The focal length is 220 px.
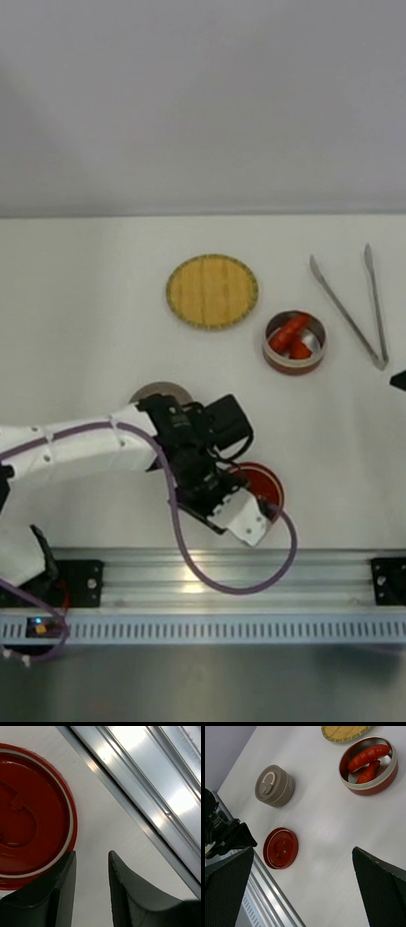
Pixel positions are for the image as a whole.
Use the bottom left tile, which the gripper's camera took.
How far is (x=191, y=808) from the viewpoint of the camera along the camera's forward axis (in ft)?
0.616

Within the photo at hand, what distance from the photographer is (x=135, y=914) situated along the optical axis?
2.08 inches

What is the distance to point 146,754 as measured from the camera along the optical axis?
6.73 inches

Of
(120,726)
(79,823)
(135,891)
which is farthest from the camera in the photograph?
(79,823)

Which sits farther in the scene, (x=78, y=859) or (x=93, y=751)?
(x=78, y=859)

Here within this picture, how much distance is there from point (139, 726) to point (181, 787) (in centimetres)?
5.7

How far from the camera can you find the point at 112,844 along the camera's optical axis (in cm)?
19.5

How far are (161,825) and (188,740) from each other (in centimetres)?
6.8

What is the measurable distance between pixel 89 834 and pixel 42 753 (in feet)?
0.244

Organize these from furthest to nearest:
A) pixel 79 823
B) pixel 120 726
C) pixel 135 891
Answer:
pixel 79 823
pixel 120 726
pixel 135 891

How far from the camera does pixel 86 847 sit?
19.4 cm

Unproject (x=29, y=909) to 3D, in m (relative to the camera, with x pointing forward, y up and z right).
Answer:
(0.045, -0.017, -0.015)

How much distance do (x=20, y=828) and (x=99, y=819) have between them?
0.065 metres

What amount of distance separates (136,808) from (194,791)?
1.88 inches

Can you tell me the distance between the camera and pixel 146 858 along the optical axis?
0.663 ft

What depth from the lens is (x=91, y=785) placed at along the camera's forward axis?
6.96 inches

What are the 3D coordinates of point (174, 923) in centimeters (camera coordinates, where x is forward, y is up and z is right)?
(3.7, -1.6, 1.2)

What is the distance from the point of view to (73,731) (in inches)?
6.53

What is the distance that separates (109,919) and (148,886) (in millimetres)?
149

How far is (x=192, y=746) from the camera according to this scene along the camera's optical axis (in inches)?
6.75

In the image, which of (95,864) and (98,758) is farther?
(95,864)

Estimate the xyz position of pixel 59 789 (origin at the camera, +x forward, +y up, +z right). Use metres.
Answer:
(0.172, 0.028, -0.032)
